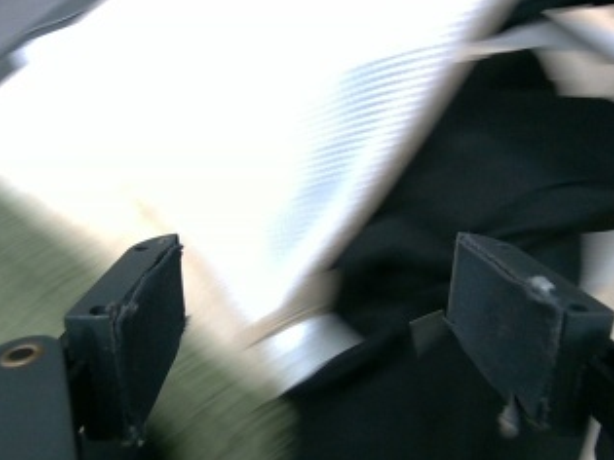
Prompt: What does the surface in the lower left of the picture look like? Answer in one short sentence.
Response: It is a blurry, dull green surface.

Prompt: is the point at pixel x=262, y=143 closer than 20 cm to the camera
Answer yes or no.
Response: no

Prompt: Kindly provide the distance between pixel x=381, y=349 and the point at pixel x=262, y=143. In cm, please. Leave out the unit.
Response: 19.0

Prompt: Looking at this photo, what's the depth of pixel x=178, y=65 (cm)? Leave out the unit.
Response: 39.3

Prompt: i need the depth for pixel x=525, y=332
In cm, please. Leave out the unit.
Response: 7.8

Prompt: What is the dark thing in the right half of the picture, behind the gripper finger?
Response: Black cloth

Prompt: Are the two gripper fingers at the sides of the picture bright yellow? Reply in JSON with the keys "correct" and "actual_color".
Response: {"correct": false, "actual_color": "dark grey or black"}

